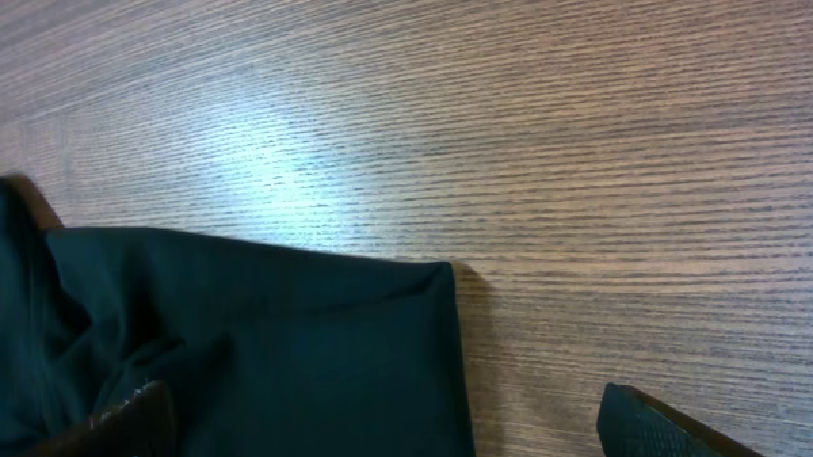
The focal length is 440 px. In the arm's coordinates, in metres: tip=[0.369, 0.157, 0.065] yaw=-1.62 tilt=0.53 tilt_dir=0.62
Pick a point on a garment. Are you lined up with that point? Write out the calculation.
Garment: pixel (298, 341)
Spot straight below the gripper: (466, 331)
Offset right in the image ≈ -0.071 m
Offset up in the image ≈ -0.009 m
Image right, in the arm's axes = (cos(yaw), sin(yaw)) = (cos(-1.62), sin(-1.62)) = (-0.049, -0.999)
Image up, in the arm's axes = (-sin(yaw), cos(yaw)) = (0.999, -0.049)
Move = offset right × image right + offset up × image up = -0.071 × (-0.049, -0.999) + (-0.009) × (0.999, -0.049) = (-0.006, 0.071) m
Goal = tip + move = (0.369, 0.157) + (-0.006, 0.071) = (0.363, 0.228) m
Length of the move = √((-0.006)² + 0.071²) = 0.071 m
Lined up (within 0.02 m)? 0.071 ≥ 0.02, so no
